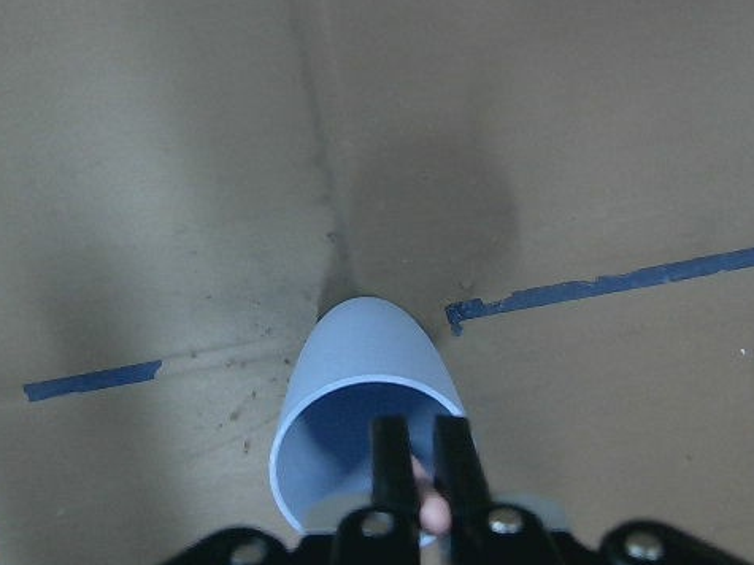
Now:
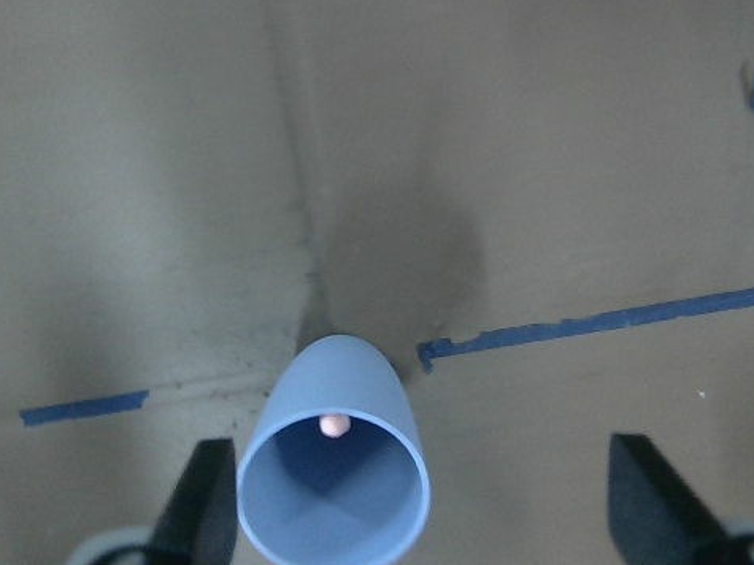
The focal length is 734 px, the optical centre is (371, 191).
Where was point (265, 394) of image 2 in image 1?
[287, 361]
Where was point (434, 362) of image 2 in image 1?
[463, 324]
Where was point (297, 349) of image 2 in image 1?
[319, 313]
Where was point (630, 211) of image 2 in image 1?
[671, 161]
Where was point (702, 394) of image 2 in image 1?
[743, 351]
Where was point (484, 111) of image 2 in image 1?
[517, 56]
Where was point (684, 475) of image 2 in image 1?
[722, 435]
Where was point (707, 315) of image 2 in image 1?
[749, 269]
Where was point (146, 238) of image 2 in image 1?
[155, 200]
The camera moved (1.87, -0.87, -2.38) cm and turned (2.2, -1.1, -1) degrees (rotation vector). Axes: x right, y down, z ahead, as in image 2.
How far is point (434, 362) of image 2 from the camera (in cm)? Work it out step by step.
In image 1: (463, 324)
Lens distortion: small
Without the rotation = (463, 324) rotated by (-2.2, 1.1, 1) degrees = (476, 355)
Parallax in x = 476 - 434 = 42 px
Pixels from centre = 476 - 371 = 105 px
Depth = (focal length * move right - pixels from centre * move ahead) / parallax = (734 * 1.87 - 105 * (-2.38)) / 42 = (1372.58 - (-249.9)) / 42 = 1622.48 / 42 = 38.6 cm
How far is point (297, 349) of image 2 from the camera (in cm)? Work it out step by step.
In image 1: (319, 313)
Lens distortion: small
Without the rotation = (319, 313) rotated by (-2.2, 1.1, 1) degrees = (330, 341)
Parallax in x = 330 - 297 = 33 px
Pixels from centre = 330 - 371 = -41 px
Depth = (focal length * move right - pixels from centre * move ahead) / parallax = (734 * 1.87 - (-41) * (-2.38)) / 33 = (1372.58 - 97.58) / 33 = 1275 / 33 = 38.6 cm
